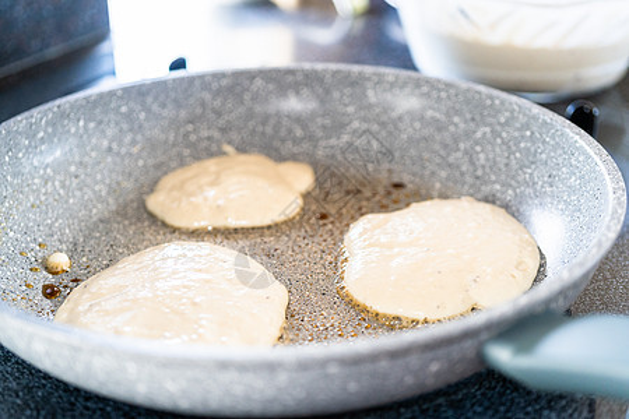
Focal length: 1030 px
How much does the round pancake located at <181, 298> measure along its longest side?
0.097 metres
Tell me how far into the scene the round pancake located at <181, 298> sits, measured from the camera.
0.452 metres
